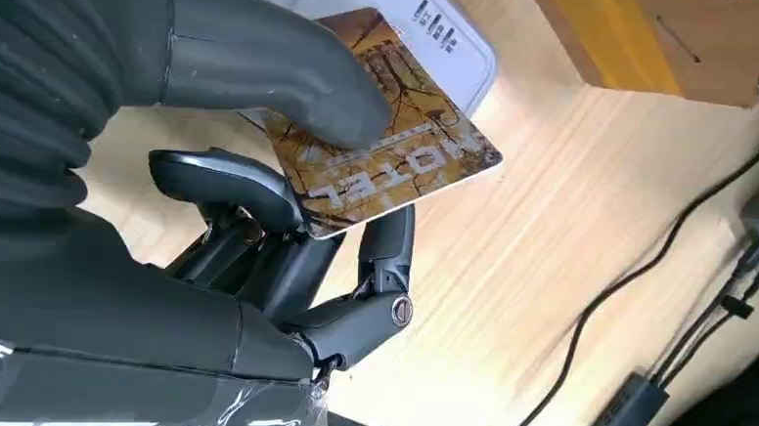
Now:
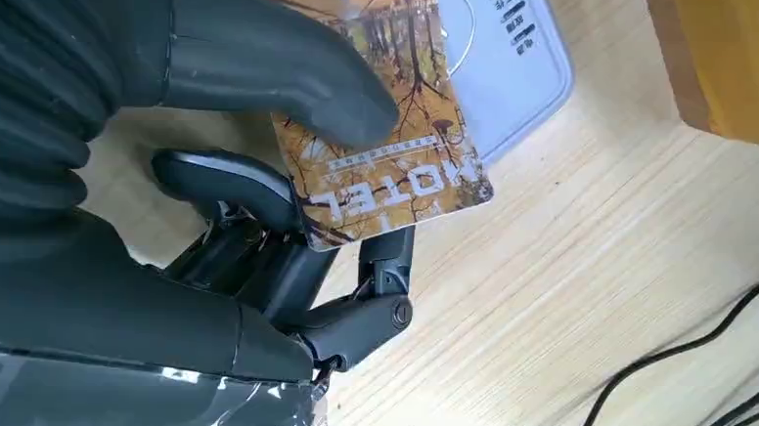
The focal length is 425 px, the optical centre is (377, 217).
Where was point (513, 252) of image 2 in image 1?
[472, 215]
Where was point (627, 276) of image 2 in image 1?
[573, 219]
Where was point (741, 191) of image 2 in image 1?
[649, 131]
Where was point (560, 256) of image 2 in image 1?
[513, 212]
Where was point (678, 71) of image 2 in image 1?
[570, 44]
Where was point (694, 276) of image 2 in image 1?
[630, 209]
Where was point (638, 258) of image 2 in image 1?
[578, 203]
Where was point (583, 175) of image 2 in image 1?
[515, 141]
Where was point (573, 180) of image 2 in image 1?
[508, 146]
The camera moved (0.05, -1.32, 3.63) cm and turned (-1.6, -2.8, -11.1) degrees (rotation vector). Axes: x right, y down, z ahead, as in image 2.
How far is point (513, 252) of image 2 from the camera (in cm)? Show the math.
Match in image 1: (472, 215)
Lens distortion: small
Corrected for the turn = (472, 215) rotated by (1.6, 2.8, 11.1) degrees = (494, 224)
Shift in y = 224 − 252 = -28 px
Pixels from centre = 224 − 217 = 7 px
Depth = (focal length × move down − pixels from centre × move ahead) ÷ shift = (425 × (-1.32) − 7 × 3.63) ÷ (-28) = (-561 − 25.41) ÷ (-28) = -586.41 ÷ (-28) = 20.9 cm
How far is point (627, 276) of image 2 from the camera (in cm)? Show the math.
Match in image 1: (573, 219)
Lens distortion: small
Corrected for the turn = (573, 219) rotated by (1.6, 2.8, 11.1) degrees = (595, 248)
Shift in x = 595 − 627 = -32 px
Pixels from centre = 595 − 377 = 218 px
Depth = (focal length × move right − pixels from centre × move ahead) ÷ shift = (425 × 0.05 − 218 × 3.63) ÷ (-32) = (21.25 − 791.34) ÷ (-32) = -770.09 ÷ (-32) = 24.1 cm
